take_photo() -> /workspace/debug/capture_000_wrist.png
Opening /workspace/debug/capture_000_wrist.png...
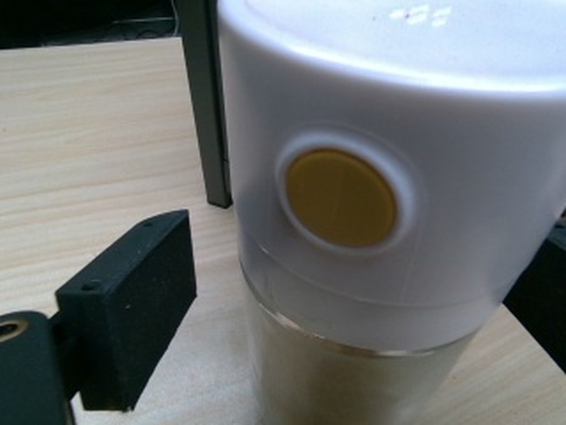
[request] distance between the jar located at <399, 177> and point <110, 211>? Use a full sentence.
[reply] The real-world distance between the jar located at <399, 177> and point <110, 211> is approximately 18.7 centimeters.
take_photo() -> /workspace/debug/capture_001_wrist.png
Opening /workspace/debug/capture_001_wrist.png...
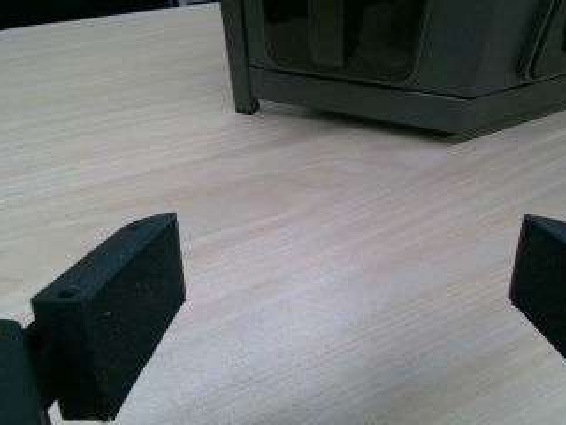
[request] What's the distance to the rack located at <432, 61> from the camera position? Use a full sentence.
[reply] The depth at the rack located at <432, 61> is 17.3 centimeters.
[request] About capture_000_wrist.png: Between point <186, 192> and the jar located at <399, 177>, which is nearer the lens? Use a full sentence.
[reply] Between the jar located at <399, 177> and point <186, 192>, the one more in the foreground is the jar located at <399, 177>.
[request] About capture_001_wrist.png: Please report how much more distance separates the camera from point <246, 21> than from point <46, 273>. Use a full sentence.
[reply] The offset in depth of point <246, 21> relative to point <46, 273> is 4.4 centimeters.
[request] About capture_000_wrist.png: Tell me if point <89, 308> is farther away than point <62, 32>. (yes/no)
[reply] no
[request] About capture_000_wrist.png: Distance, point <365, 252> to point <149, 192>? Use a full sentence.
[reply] Point <149, 192> lies at a distance from point <365, 252> of about 18.8 centimeters.
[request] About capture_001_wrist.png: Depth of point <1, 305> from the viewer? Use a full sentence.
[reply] Point <1, 305> has a depth from the camera of 14.0 centimeters.
